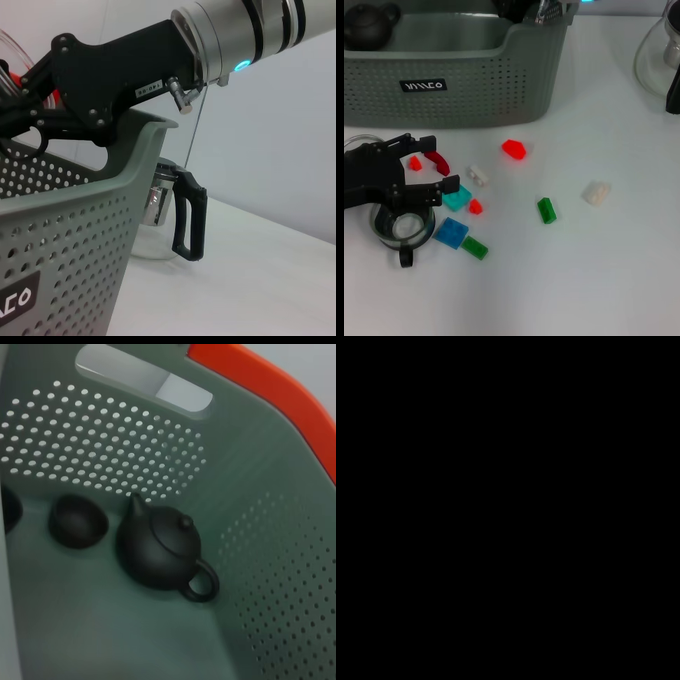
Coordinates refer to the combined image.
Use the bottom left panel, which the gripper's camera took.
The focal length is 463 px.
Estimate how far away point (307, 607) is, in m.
0.353
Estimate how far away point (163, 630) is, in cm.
38.5
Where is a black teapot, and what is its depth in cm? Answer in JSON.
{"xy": [163, 548], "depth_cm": 38.2}
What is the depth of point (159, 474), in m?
0.405
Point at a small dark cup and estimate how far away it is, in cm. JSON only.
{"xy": [77, 520], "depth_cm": 37.7}
